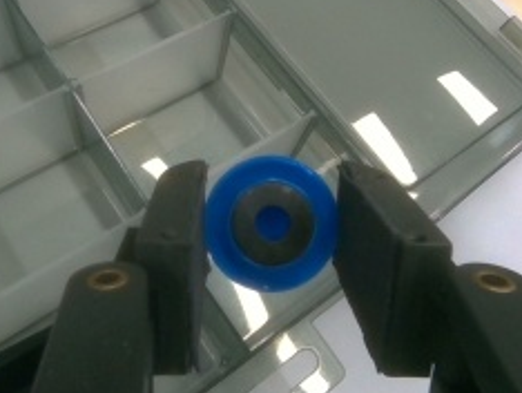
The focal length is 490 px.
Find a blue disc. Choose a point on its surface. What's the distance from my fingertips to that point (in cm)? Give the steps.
Where the fingertips would meet: at (264, 204), depth ≈ 11.2 cm
Blue disc: at (262, 173), depth ≈ 9.0 cm
Ahead = object depth - fingertip depth = 9.0 - 11.2 = -2.2 cm
Right of the fingertips ≈ -0.2 cm
Down from the fingertips ≈ -0.7 cm
Total distance = √(ahead² + right² + down²) = √((-2.2)² + (-0.2)² + (-0.7)²) = 2.3 cm
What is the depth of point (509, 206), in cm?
20.3
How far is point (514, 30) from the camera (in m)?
0.23
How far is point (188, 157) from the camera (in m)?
0.19
